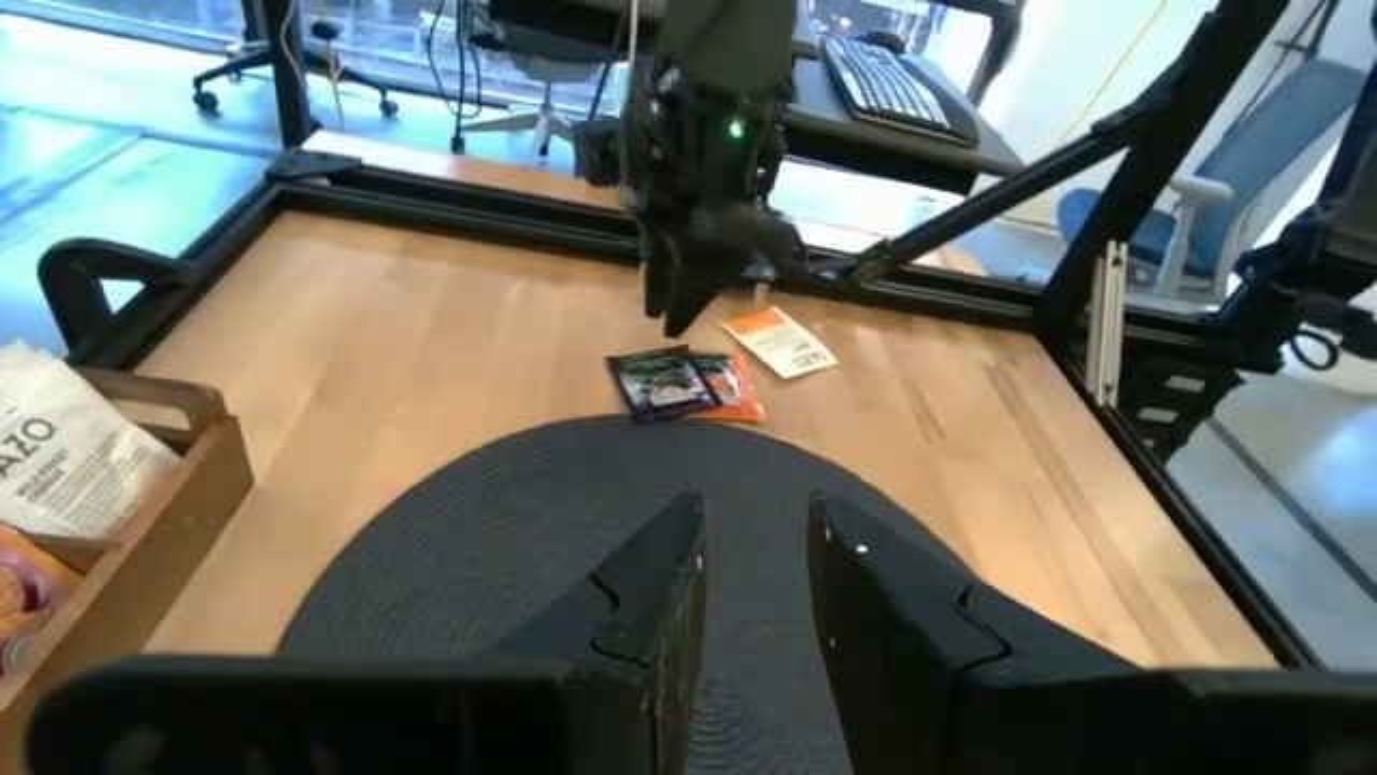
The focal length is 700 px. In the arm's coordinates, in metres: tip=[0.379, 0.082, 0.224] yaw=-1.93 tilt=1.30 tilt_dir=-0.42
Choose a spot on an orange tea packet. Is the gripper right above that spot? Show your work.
Orange tea packet: pixel (39, 580)
Spot straight below the gripper: below the picture
Gap right in the picture ≈ -0.222 m
Gap up in the picture ≈ 0.090 m
Picture right, in the arm's axes = (cos(yaw), sin(yaw)) = (cos(-1.93), sin(-1.93)) = (-0.352, -0.936)
Picture up, in the arm's axes = (-sin(yaw), cos(yaw)) = (0.936, -0.352)
Move = gap right × picture right + gap up × picture up = -0.222 × (-0.352, -0.936) + 0.090 × (0.936, -0.352) = (0.162, 0.176) m
Goal = tip + move = (0.379, 0.082) + (0.162, 0.176) = (0.541, 0.258) m
Length of the move = √(0.162² + 0.176²) = 0.239 m
Lined up (within 0.02 m)? 0.239 ≥ 0.02, so no
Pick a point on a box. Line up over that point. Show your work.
Box: pixel (136, 569)
Spot straight below the gripper: below the picture
Gap right in the picture ≈ -0.202 m
Gap up in the picture ≈ 0.107 m
Picture right, in the arm's axes = (cos(yaw), sin(yaw)) = (cos(-1.93), sin(-1.93)) = (-0.352, -0.936)
Picture up, in the arm's axes = (-sin(yaw), cos(yaw)) = (0.936, -0.352)
Move = gap right × picture right + gap up × picture up = -0.202 × (-0.352, -0.936) + 0.107 × (0.936, -0.352) = (0.171, 0.151) m
Goal = tip + move = (0.379, 0.082) + (0.171, 0.151) = (0.550, 0.233) m
Length of the move = √(0.171² + 0.151²) = 0.228 m
Lined up already (within 0.02 m)? 0.228 ≥ 0.02, so no
